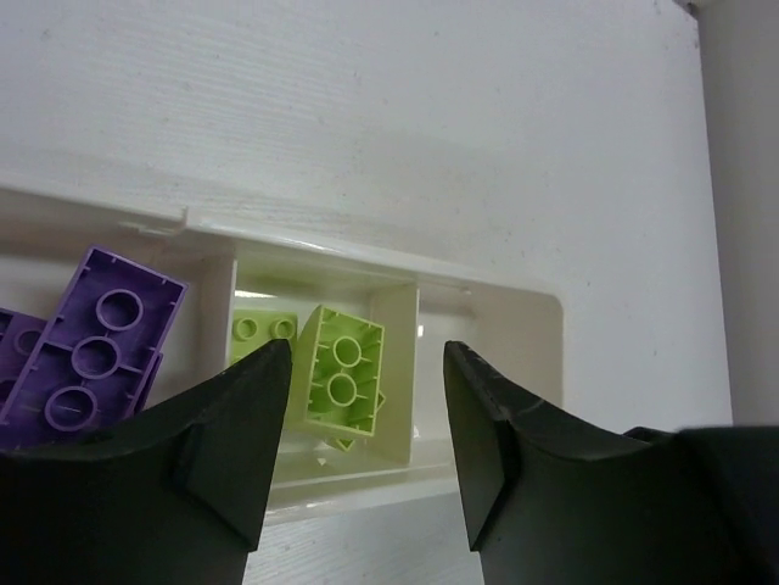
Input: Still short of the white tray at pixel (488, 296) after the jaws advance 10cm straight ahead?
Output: No.
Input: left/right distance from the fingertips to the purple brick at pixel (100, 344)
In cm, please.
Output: Left: 8.4cm.
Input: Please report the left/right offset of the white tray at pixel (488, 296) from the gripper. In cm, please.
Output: Right: 5.8cm.
